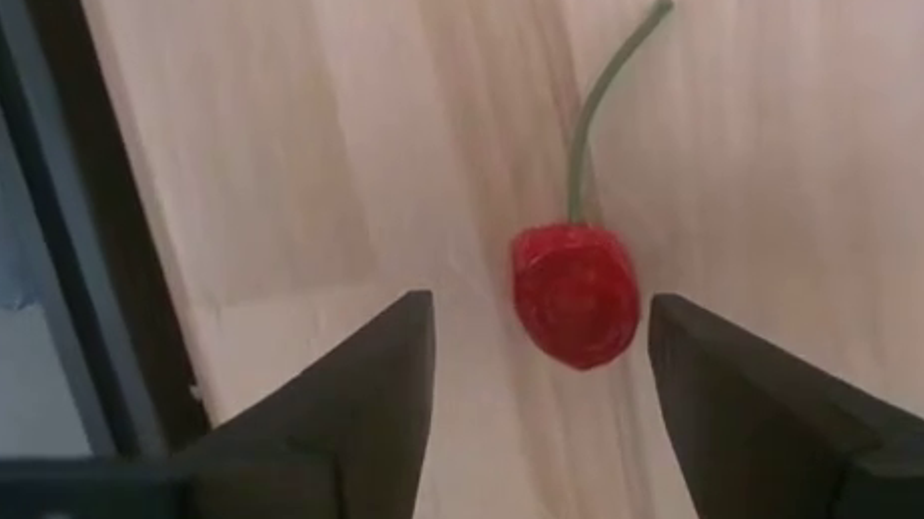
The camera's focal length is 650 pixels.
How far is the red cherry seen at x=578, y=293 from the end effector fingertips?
7 mm
